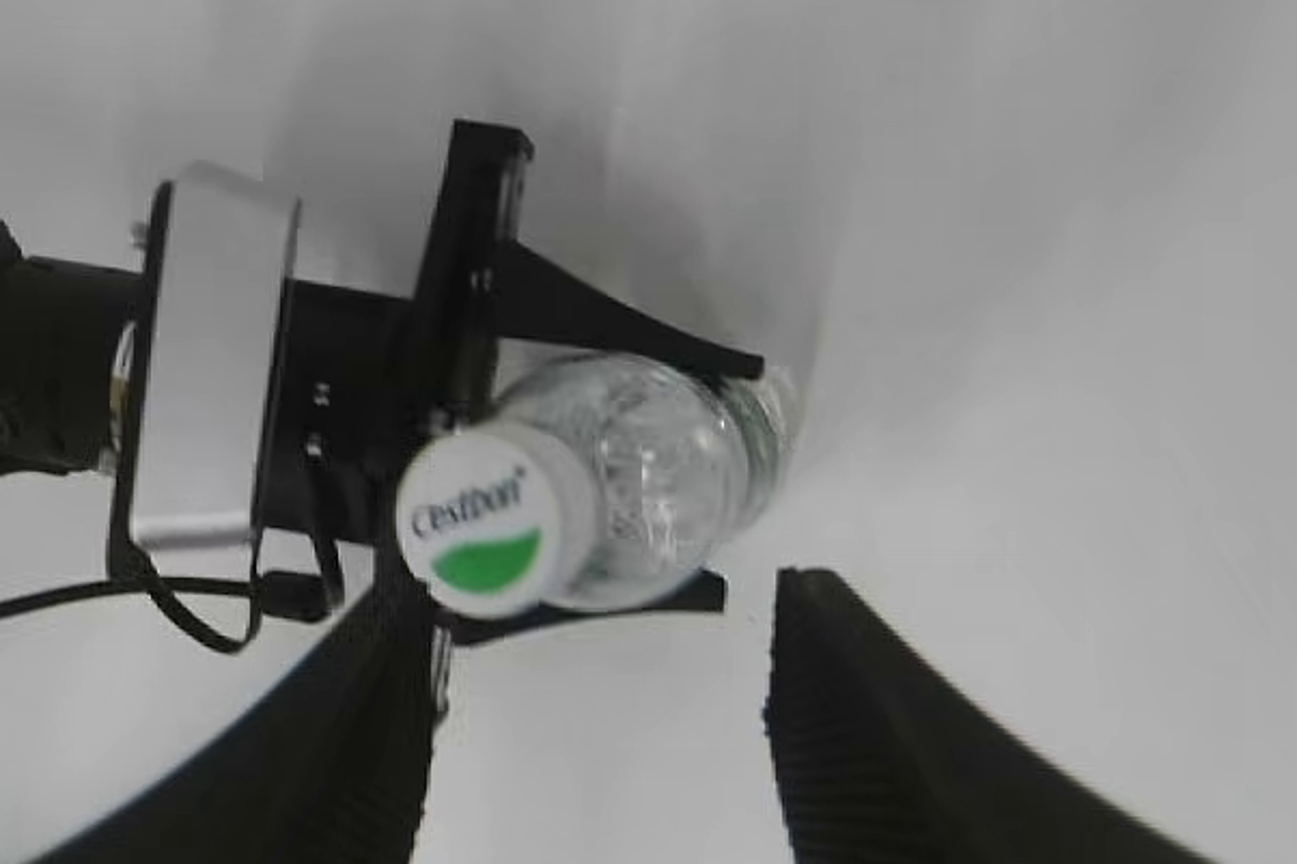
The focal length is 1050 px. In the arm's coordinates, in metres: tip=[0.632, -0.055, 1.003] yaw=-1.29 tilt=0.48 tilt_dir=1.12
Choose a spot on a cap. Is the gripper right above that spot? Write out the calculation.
Cap: pixel (483, 528)
Going straight down, the gripper lands at: (846, 436)
Offset right in the image ≈ -0.037 m
Offset up in the image ≈ 0.003 m
Image right, in the arm's axes = (cos(yaw), sin(yaw)) = (cos(-1.29), sin(-1.29)) = (0.277, -0.961)
Image up, in the arm's axes = (-sin(yaw), cos(yaw)) = (0.961, 0.277)
Move = offset right · image right + offset up · image up = -0.037 · (0.277, -0.961) + 0.003 · (0.961, 0.277) = (-0.007, 0.036) m
Goal = tip + move = (0.632, -0.055) + (-0.007, 0.036) = (0.625, -0.019) m
Length of the move = √((-0.007)² + 0.036²) = 0.037 m
Lined up (within 0.02 m)? 0.037 ≥ 0.02, so no
